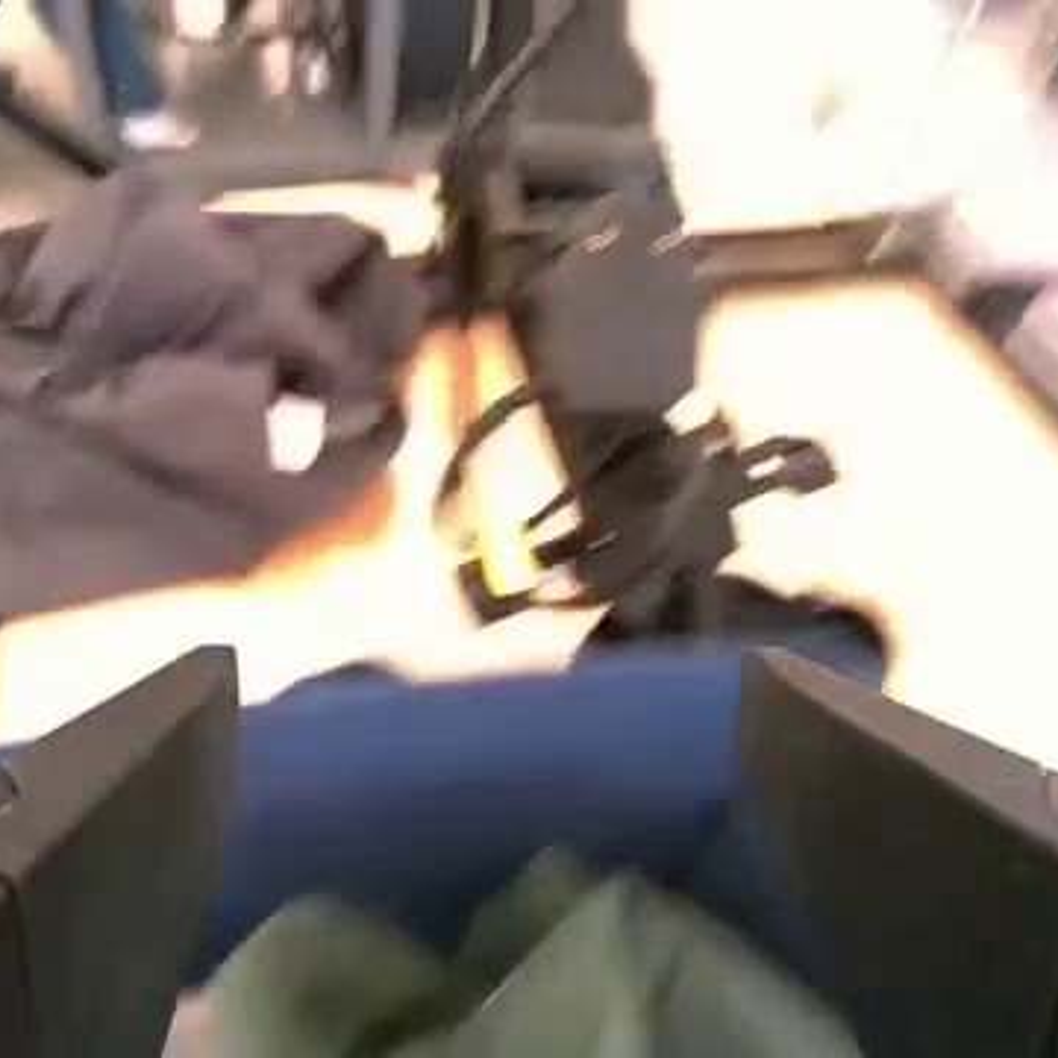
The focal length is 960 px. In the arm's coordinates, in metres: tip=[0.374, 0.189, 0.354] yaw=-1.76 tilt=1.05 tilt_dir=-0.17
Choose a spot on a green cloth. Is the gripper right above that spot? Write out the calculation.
Green cloth: at (598, 971)
Spot straight below the gripper: (477, 1021)
Offset right in the image ≈ 0.029 m
Offset up in the image ≈ 0.009 m
Image right, in the arm's axes = (cos(yaw), sin(yaw)) = (cos(-1.76), sin(-1.76)) = (-0.188, -0.982)
Image up, in the arm's axes = (-sin(yaw), cos(yaw)) = (0.982, -0.188)
Move = offset right · image right + offset up · image up = 0.029 · (-0.188, -0.982) + 0.009 · (0.982, -0.188) = (0.003, -0.030) m
Goal = tip + move = (0.374, 0.189) + (0.003, -0.030) = (0.377, 0.159) m
Distance to move = √(0.003² + (-0.030)²) = 0.030 m
Lined up (within 0.02 m)? 0.030 ≥ 0.02, so no
